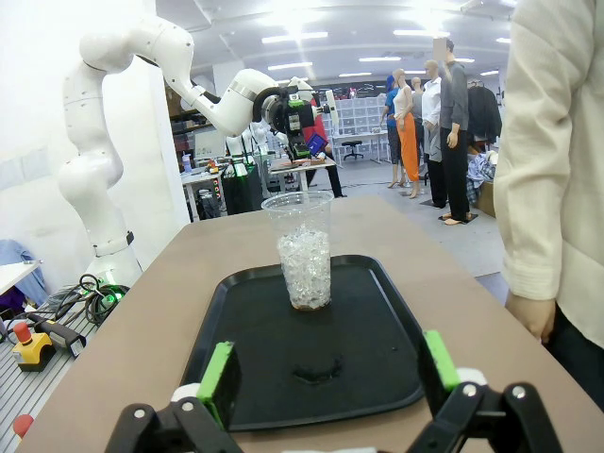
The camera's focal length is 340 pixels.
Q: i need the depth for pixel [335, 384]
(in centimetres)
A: roughly 30.1 centimetres
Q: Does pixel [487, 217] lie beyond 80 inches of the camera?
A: yes
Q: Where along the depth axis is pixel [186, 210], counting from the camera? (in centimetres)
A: roughly 210.8 centimetres
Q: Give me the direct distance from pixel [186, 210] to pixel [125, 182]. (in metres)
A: roughly 0.438 metres
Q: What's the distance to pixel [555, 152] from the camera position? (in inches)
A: roughly 11.7 inches
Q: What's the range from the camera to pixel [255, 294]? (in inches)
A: roughly 19.8 inches
